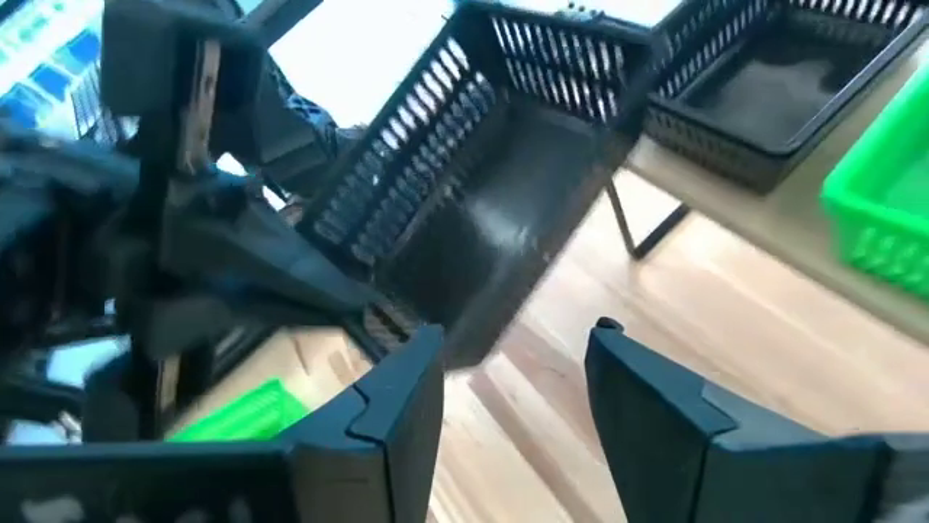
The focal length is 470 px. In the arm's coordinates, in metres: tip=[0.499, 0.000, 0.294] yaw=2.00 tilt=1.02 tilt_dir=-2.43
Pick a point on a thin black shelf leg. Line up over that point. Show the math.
Thin black shelf leg: at (636, 249)
Spot straight below the gripper: (660, 502)
Error right in the image ≈ 0.024 m, after correcting for the viewing angle (in raw pixels, the point is left of the landing spot)
Error up in the image ≈ 0.209 m
Image right, in the arm's axes = (cos(yaw), sin(yaw)) = (cos(2.00), sin(2.00)) = (-0.416, 0.909)
Image up, in the arm's axes = (-sin(yaw), cos(yaw)) = (-0.909, -0.416)
Move = error right × image right + error up × image up = 0.024 × (-0.416, 0.909) + 0.209 × (-0.909, -0.416) = (-0.200, -0.065) m
Target = tip + move = (0.499, 0.000) + (-0.200, -0.065) = (0.299, -0.065) m
Length of the move = √((-0.200)² + (-0.065)²) = 0.210 m
Lined up before the move (within 0.02 m)? 0.210 ≥ 0.02, so no
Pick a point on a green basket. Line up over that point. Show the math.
Green basket: at (876, 189)
Spot straight below the gripper: (660, 502)
Error right in the image ≈ 0.136 m
Error up in the image ≈ 0.104 m
Image right, in the arm's axes = (cos(yaw), sin(yaw)) = (cos(2.00), sin(2.00)) = (-0.416, 0.909)
Image up, in the arm's axes = (-sin(yaw), cos(yaw)) = (-0.909, -0.416)
Move = error right × image right + error up × image up = 0.136 × (-0.416, 0.909) + 0.104 × (-0.909, -0.416) = (-0.151, 0.080) m
Target = tip + move = (0.499, 0.000) + (-0.151, 0.080) = (0.348, 0.080) m
Length of the move = √((-0.151)² + 0.080²) = 0.171 m
Lined up before the move (within 0.02 m)? 0.171 ≥ 0.02, so no
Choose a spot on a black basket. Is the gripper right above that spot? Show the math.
Black basket: at (775, 58)
Spot straight below the gripper: (660, 502)
Error right in the image ≈ 0.138 m
Error up in the image ≈ 0.232 m
Image right, in the arm's axes = (cos(yaw), sin(yaw)) = (cos(2.00), sin(2.00)) = (-0.416, 0.909)
Image up, in the arm's axes = (-sin(yaw), cos(yaw)) = (-0.909, -0.416)
Move = error right × image right + error up × image up = 0.138 × (-0.416, 0.909) + 0.232 × (-0.909, -0.416) = (-0.268, 0.029) m
Target = tip + move = (0.499, 0.000) + (-0.268, 0.029) = (0.231, 0.029) m
Length of the move = √((-0.268)² + 0.029²) = 0.270 m
Lined up (within 0.02 m)? 0.270 ≥ 0.02, so no
